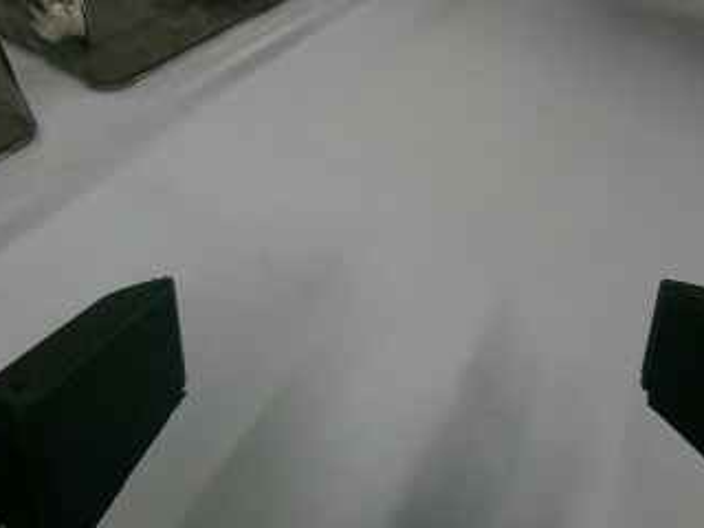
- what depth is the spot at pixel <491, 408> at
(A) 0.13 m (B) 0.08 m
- (A) 0.13 m
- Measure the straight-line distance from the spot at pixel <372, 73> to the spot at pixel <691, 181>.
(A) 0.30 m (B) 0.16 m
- (B) 0.16 m
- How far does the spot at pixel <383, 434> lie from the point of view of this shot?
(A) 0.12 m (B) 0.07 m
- (A) 0.12 m
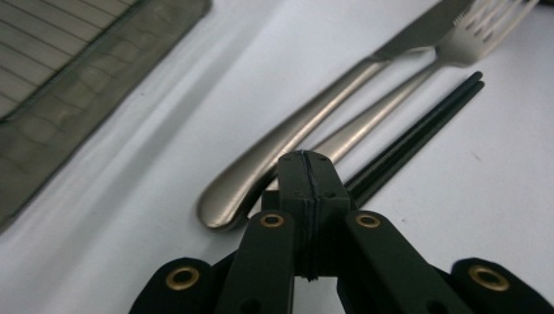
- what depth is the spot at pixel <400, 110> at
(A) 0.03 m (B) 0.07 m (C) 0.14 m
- (C) 0.14 m
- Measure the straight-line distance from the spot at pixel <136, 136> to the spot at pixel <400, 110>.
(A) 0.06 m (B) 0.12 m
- (B) 0.12 m
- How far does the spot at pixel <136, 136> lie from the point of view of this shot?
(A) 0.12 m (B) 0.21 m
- (A) 0.12 m
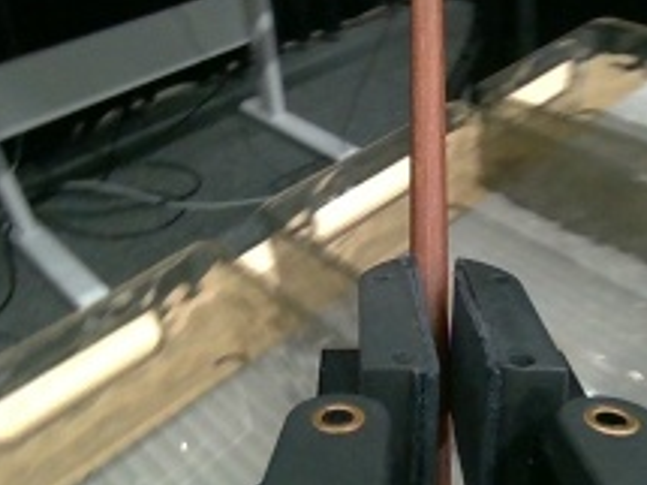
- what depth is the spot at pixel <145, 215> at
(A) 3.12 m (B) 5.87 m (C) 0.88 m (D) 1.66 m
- (D) 1.66 m
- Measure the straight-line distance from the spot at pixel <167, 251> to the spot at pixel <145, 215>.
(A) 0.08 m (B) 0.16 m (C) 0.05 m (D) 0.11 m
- (B) 0.16 m
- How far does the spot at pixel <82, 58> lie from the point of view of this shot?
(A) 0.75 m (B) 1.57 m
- (B) 1.57 m
